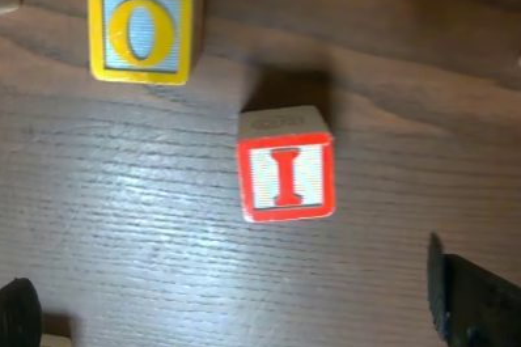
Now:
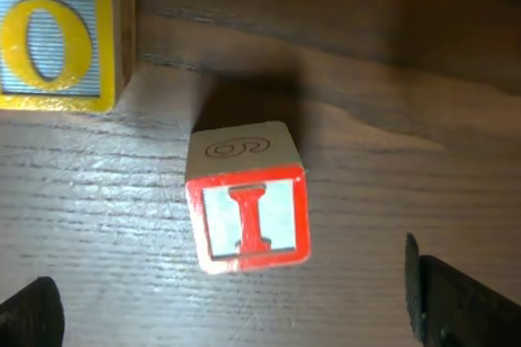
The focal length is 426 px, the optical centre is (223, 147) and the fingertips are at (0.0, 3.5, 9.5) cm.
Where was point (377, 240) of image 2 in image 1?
[392, 215]
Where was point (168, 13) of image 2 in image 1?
[227, 16]
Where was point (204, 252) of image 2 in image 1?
[248, 203]
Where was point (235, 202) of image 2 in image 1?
[275, 162]
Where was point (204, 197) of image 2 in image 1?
[250, 157]
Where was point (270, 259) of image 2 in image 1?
[301, 213]
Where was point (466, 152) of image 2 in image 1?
[471, 138]
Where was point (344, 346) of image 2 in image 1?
[364, 314]
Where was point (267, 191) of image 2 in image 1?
[301, 154]
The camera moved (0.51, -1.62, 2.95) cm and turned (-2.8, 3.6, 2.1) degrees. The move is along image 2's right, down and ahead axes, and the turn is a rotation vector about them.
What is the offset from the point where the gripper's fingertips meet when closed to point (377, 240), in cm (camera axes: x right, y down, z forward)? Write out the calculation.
Match in image 1: (392, 215)
Lens distortion: small
Without the rotation = (392, 215) rotated by (2.8, -3.6, -2.1) degrees = (363, 187)
Shift in y = 187 − 240 = -53 px
Pixels from centre = 187 − 147 = 40 px
Depth = (focal length × move down − pixels from centre × move ahead) / shift = (426 × (-1.62) − 40 × 2.95) / (-53) = (-690.12 − 118) / (-53) = -808.12 / (-53) = 15.2 cm
Right of the camera = (x − centre x) × depth / focal length = (377 − 223) × 15.2 / 426 = 5.5 cm
Down from the camera = (y − centre y) × depth / focal length = (240 − 147) × 15.2 / 426 = 3.3 cm
From the fingertips = (right, down, depth) − fingertips = (5.5, 3.3, 15.2) − (0.0, 3.5, 9.5) = (5.5, -0.2, 5.7) cm
Between the fingers? no
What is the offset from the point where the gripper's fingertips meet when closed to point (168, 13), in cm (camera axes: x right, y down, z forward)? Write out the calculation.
Match in image 1: (227, 16)
Lens distortion: small
Without the rotation = (227, 16) rotated by (2.8, -3.6, -2.1) degrees = (195, -7)
Shift in x = 195 − 168 = 27 px
Pixels from centre = 195 − 223 = -28 px
Depth = (focal length × move right − pixels from centre × move ahead) / shift = (426 × 0.51 − (-28) × 2.95) / 27 = (217.26 − (-82.6)) / 27 = 299.86 / 27 = 11.1 cm
Right of the camera = (x − centre x) × depth / focal length = (168 − 223) × 11.1 / 426 = -1.4 cm
Down from the camera = (y − centre y) × depth / focal length = (13 − 147) × 11.1 / 426 = -3.5 cm
From the fingertips = (right, down, depth) − fingertips = (-1.4, -3.5, 11.1) − (0.0, 3.5, 9.5) = (-1.4, -7.0, 1.6) cm
Between the fingers? no
